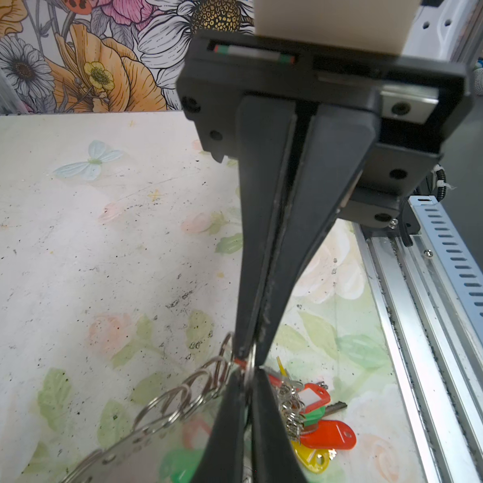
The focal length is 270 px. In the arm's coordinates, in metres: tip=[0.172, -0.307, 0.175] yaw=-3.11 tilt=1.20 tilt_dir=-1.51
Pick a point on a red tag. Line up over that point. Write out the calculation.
Red tag: at (333, 436)
Spot straight below the gripper: (262, 449)
Error right in the image ≈ 0.056 m
Error up in the image ≈ 0.005 m
Image right, in the arm's axes = (cos(yaw), sin(yaw)) = (cos(-3.11), sin(-3.11)) = (-1.000, -0.032)
Image up, in the arm's axes = (-sin(yaw), cos(yaw)) = (0.032, -1.000)
Move = error right · image right + error up · image up = 0.056 · (-1.000, -0.032) + 0.005 · (0.032, -1.000) = (-0.056, -0.007) m
Target = tip + move = (0.172, -0.307) + (-0.056, -0.007) = (0.116, -0.314) m
Distance to move = √((-0.056)² + (-0.007)²) = 0.056 m
Lined up already (within 0.02 m)? 0.056 ≥ 0.02, so no
